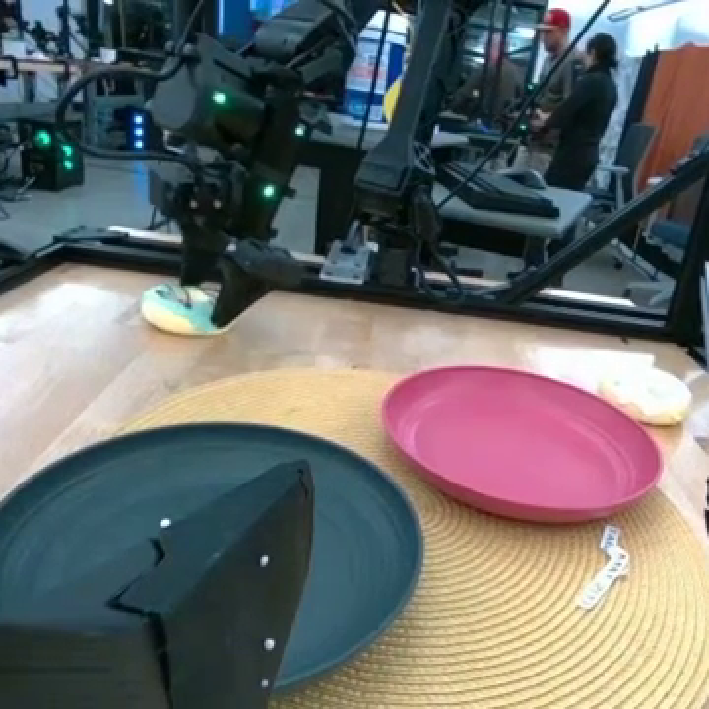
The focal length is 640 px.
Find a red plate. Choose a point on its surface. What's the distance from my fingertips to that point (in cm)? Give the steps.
Where the fingertips would meet: pixel (505, 472), depth ~ 11.0 cm
Red plate: pixel (522, 444), depth ~ 47.5 cm
Ahead = object depth - fingertip depth = 47.5 - 11.0 = 36.5 cm
Right of the fingertips ~ 4.7 cm
Down from the fingertips ~ 4.3 cm
Straight-line distance = sqrt(ahead**2 + right**2 + down**2) = sqrt(36.5**2 + 4.7**2 + 4.3**2) = 37.1 cm
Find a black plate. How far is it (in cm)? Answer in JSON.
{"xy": [97, 501], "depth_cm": 32.5}
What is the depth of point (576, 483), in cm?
43.6
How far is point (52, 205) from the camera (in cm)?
352.6
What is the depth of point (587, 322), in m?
0.780
